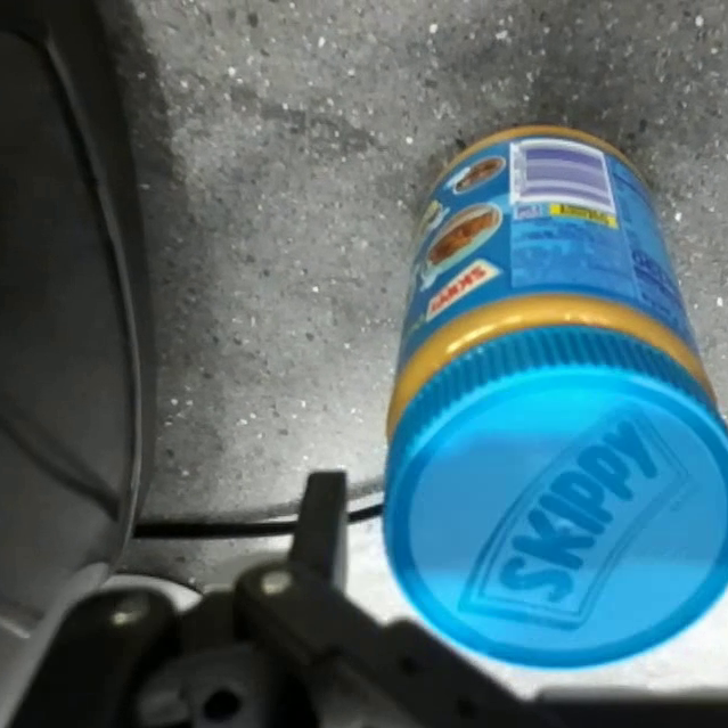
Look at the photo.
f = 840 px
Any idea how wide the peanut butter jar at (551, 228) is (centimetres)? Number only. 7
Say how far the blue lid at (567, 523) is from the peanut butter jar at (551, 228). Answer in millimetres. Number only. 70
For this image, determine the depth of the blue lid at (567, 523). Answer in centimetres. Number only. 16
